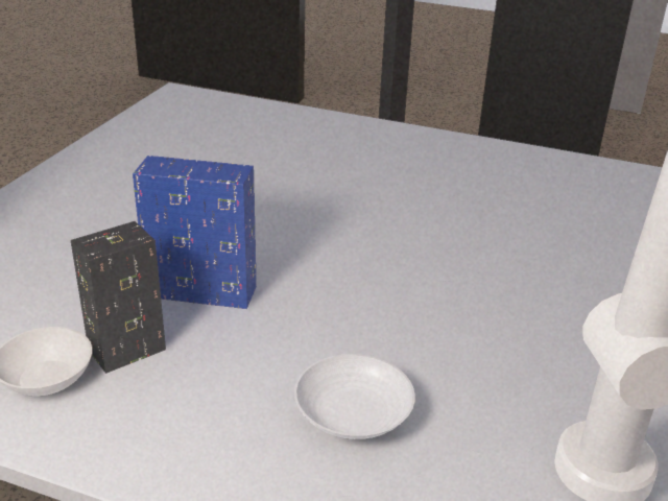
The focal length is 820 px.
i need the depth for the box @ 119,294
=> approx. 1.046 meters
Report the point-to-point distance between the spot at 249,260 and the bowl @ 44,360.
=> approx. 0.316 meters
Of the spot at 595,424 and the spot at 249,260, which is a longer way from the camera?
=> the spot at 249,260
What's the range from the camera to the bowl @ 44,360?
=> approx. 1.102 meters
